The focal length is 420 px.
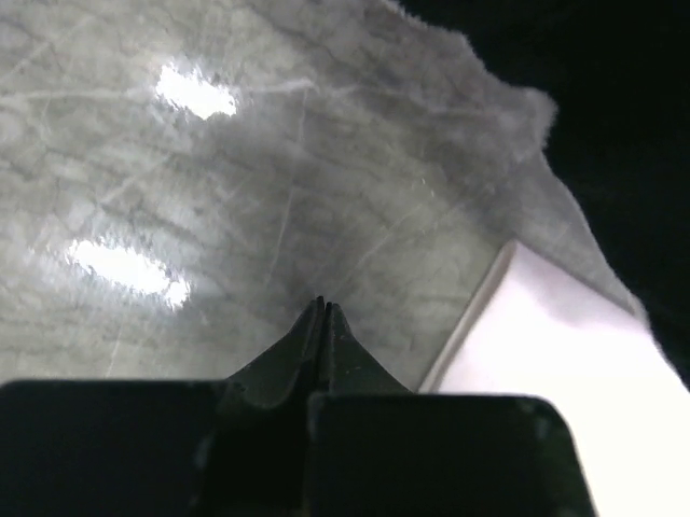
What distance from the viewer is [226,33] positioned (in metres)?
0.126

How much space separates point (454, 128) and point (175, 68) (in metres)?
0.093

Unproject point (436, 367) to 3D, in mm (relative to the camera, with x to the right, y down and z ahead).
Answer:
(38, 44, 172)

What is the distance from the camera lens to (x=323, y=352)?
0.100 m

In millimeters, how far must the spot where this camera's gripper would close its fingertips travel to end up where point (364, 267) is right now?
21

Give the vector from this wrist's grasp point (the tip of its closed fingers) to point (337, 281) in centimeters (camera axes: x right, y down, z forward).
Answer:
(0.4, -1.0, 0.5)

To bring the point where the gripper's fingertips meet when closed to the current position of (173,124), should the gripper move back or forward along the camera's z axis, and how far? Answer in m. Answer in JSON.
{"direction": "back", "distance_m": 0.020}

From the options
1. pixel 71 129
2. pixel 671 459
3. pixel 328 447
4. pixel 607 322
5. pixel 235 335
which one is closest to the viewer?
pixel 328 447

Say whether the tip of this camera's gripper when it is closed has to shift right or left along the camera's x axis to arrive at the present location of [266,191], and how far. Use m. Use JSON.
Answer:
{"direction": "left", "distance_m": 0.020}

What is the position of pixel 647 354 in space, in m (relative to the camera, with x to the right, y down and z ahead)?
(0.141, 0.044, 0.194)

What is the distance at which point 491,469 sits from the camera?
0.098 ft

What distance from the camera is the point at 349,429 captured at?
0.032 m

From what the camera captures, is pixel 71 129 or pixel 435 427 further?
pixel 71 129

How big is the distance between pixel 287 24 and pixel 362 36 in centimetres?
2.4

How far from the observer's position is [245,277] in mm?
147

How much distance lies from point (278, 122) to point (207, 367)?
0.295ft

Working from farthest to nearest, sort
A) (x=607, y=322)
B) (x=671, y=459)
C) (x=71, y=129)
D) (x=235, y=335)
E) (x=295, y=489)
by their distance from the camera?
(x=671, y=459) > (x=607, y=322) > (x=235, y=335) > (x=71, y=129) > (x=295, y=489)

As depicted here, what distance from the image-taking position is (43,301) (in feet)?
0.445

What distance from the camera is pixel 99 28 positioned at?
0.120 meters

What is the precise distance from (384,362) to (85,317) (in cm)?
10.8

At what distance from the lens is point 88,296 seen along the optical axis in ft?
0.453

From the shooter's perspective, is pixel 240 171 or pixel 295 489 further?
pixel 240 171

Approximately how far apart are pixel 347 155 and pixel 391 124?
0.73 inches

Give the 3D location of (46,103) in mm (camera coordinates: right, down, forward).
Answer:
(-86, -46, 122)

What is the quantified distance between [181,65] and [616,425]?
0.240 m

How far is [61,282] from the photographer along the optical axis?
13.5 cm

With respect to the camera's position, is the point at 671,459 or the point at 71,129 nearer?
the point at 71,129
